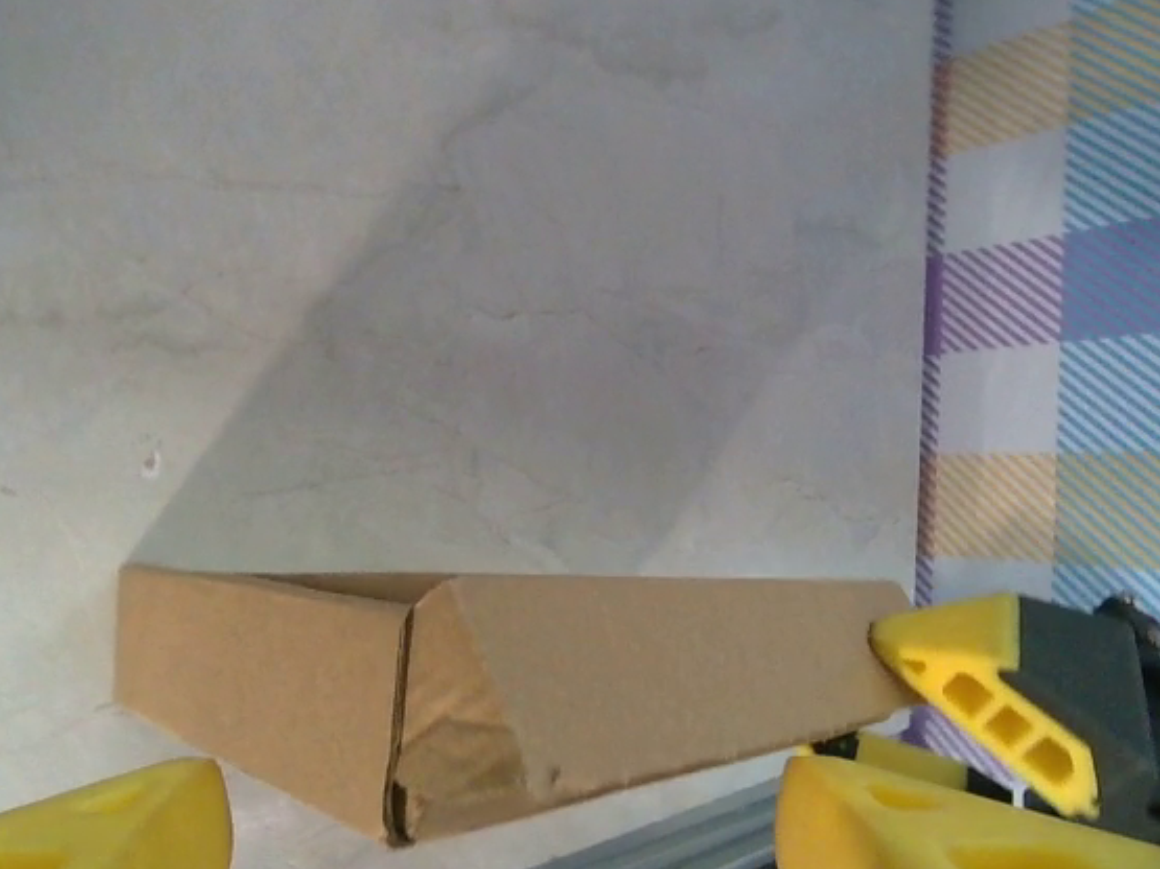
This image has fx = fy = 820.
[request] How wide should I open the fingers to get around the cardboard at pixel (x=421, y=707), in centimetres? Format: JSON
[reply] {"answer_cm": 3.9}
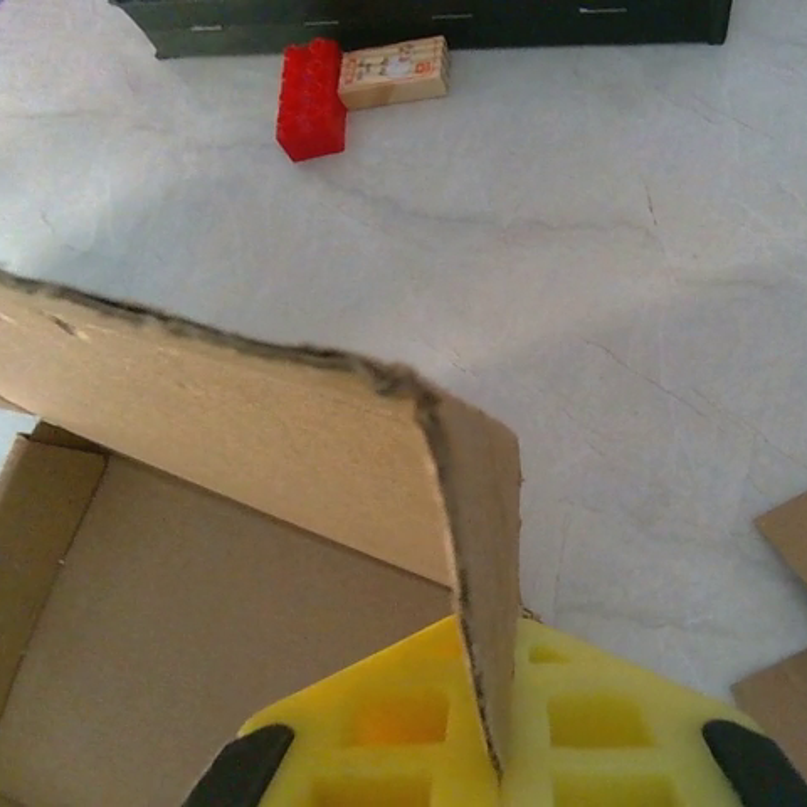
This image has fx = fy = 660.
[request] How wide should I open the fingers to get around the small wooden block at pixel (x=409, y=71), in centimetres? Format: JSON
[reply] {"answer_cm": 3.1}
